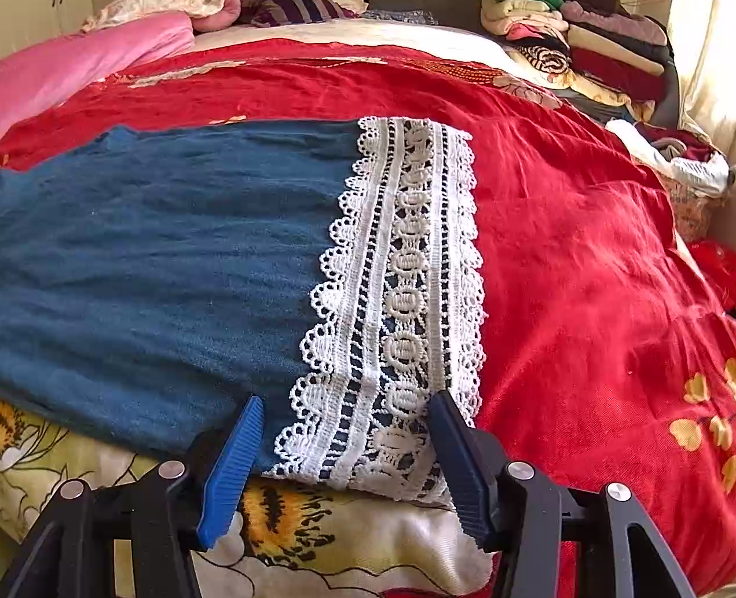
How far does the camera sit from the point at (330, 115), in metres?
~0.281m.

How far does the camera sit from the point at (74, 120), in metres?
~0.297m.

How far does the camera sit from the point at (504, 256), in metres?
~0.167m.

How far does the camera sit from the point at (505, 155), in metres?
~0.233m.

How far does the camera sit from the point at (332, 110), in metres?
~0.293m.

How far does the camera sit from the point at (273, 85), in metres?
~0.338m.

